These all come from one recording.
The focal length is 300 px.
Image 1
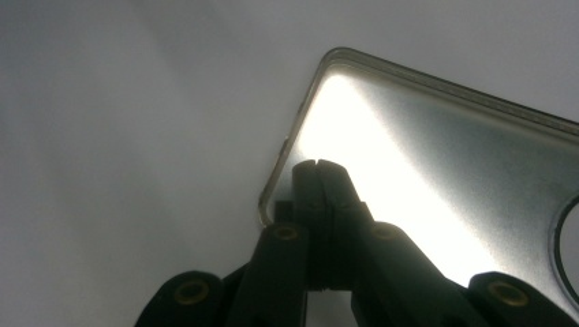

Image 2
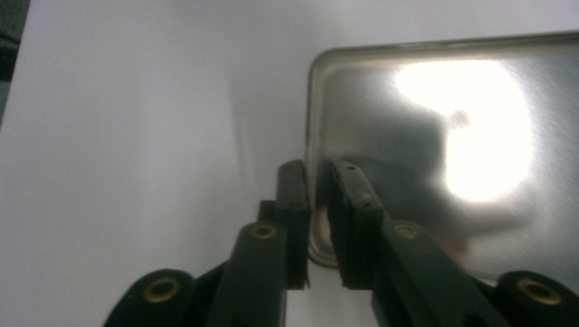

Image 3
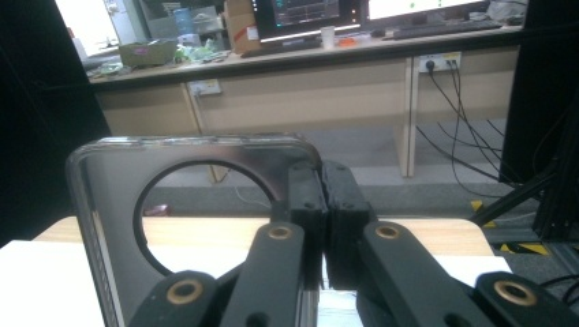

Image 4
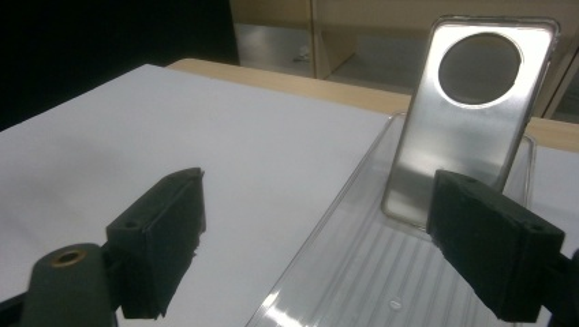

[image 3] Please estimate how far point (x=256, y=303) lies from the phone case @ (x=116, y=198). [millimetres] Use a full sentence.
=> The direct distance between point (x=256, y=303) and the phone case @ (x=116, y=198) works out to 112 mm.
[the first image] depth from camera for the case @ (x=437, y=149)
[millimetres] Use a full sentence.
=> Relative to the camera, the case @ (x=437, y=149) sits at a depth of 131 mm.
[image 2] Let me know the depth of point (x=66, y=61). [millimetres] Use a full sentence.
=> Along the camera's viewing axis, point (x=66, y=61) is 144 mm out.
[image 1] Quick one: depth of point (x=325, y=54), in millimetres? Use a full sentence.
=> In camera coordinates, point (x=325, y=54) has a depth of 135 mm.
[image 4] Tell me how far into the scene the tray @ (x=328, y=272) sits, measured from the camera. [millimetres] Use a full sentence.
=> Along the camera's viewing axis, the tray @ (x=328, y=272) is 221 mm out.
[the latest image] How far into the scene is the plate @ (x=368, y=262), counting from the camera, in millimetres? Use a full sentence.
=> The distance from the camera to the plate @ (x=368, y=262) is 222 mm.
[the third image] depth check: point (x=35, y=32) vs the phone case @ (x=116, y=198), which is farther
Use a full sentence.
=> Given point (x=35, y=32) and the phone case @ (x=116, y=198), the farther one from the lens is point (x=35, y=32).
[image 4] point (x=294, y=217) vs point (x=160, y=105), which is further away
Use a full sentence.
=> Depth comparison of point (x=294, y=217) and point (x=160, y=105): the farther is point (x=160, y=105).
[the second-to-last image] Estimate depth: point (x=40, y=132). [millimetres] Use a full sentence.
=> The scene depth at point (x=40, y=132) is 1295 mm.
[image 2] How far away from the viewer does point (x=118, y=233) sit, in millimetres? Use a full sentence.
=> The camera is separated from point (x=118, y=233) by 124 mm.
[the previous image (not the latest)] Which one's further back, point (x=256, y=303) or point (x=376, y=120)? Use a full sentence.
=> Between point (x=256, y=303) and point (x=376, y=120), the more distant from the lens is point (x=376, y=120).
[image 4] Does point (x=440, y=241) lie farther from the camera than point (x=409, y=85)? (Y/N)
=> N
